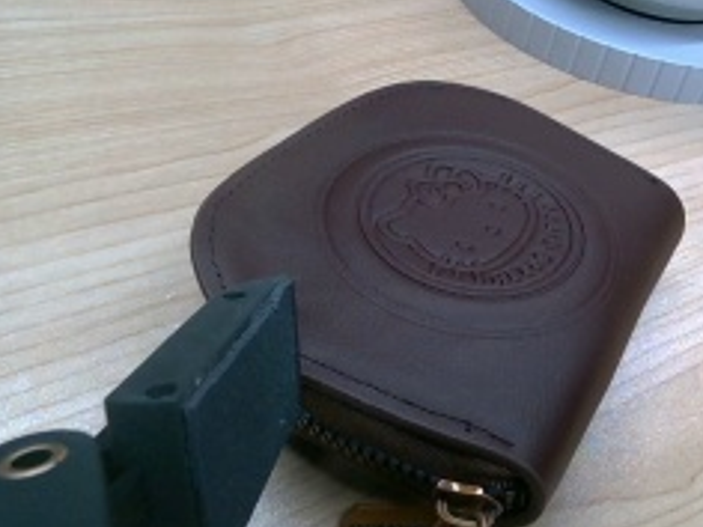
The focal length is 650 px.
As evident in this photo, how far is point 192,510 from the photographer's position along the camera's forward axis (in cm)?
6.8

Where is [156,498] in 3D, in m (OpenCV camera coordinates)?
(-0.019, 0.024, 0.068)

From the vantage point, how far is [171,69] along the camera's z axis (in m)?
0.220

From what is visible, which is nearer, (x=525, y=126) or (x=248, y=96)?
(x=525, y=126)

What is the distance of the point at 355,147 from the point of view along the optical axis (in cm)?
15.1

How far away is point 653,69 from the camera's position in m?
0.222

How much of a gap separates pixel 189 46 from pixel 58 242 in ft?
0.307

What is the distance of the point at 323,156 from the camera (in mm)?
148

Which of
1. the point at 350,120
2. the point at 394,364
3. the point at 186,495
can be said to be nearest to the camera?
the point at 186,495

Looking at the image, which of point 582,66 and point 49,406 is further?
point 582,66

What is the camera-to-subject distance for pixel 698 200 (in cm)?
19.1

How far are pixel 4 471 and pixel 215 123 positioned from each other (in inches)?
5.97

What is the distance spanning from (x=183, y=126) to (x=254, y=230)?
3.25 inches

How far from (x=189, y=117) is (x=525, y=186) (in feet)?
0.354

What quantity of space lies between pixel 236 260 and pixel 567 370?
0.061 metres

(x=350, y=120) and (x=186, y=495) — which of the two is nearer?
(x=186, y=495)

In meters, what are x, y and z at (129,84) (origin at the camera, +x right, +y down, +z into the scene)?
(-0.066, -0.055, 0.212)

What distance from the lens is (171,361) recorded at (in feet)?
0.241

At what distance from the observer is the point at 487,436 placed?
10.2 cm

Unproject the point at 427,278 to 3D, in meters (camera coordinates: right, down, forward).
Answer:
(0.015, 0.003, 0.125)

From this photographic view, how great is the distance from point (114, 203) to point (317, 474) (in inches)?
3.61

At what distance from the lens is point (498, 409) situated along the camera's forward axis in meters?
0.106

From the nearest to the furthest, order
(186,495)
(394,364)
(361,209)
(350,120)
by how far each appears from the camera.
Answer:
(186,495) < (394,364) < (361,209) < (350,120)
